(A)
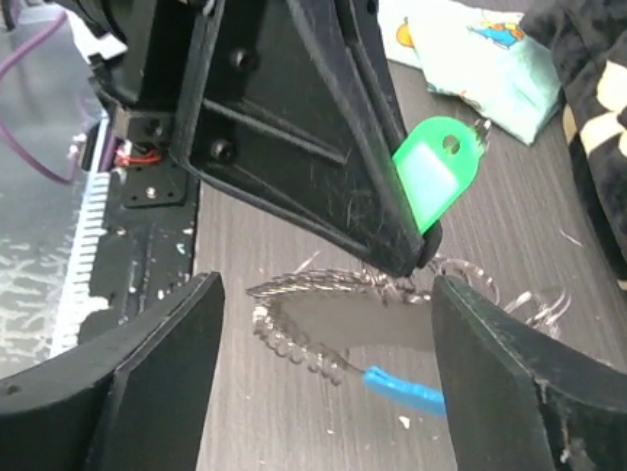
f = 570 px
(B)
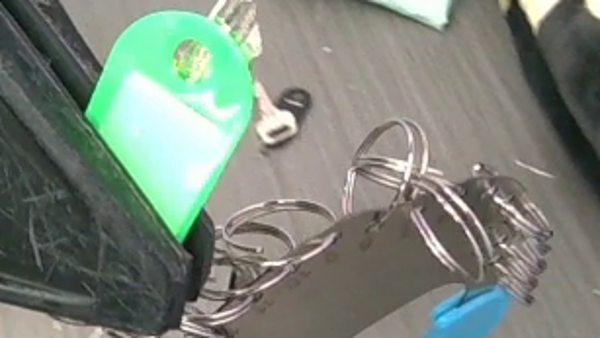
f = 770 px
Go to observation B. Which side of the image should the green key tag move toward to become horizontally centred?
Right.
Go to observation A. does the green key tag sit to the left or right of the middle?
Right.
